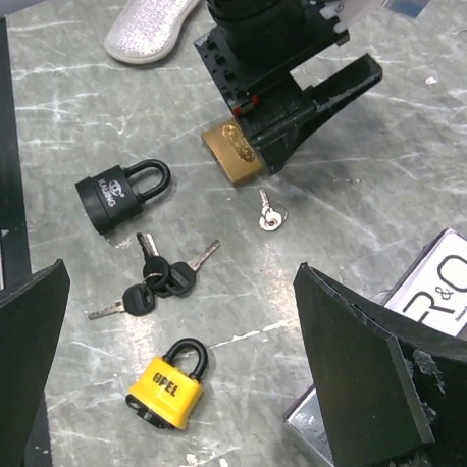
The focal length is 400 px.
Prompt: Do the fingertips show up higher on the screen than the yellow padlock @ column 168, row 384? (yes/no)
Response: Yes.

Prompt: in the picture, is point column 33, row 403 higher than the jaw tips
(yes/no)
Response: No.

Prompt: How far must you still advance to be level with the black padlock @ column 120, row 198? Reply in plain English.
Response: Along where the gripper points, the separation between its tips and the black padlock @ column 120, row 198 is 17.7 centimeters.

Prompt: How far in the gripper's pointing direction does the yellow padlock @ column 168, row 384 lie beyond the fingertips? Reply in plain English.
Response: The remaining forward travel before the fingers are even with the yellow padlock @ column 168, row 384 is 1.9 centimeters.

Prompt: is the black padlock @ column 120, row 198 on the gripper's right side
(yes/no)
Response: No

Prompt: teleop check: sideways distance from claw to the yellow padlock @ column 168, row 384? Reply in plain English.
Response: Measured sideways from the fingers, the position of the yellow padlock @ column 168, row 384 is 1.4 centimeters left.

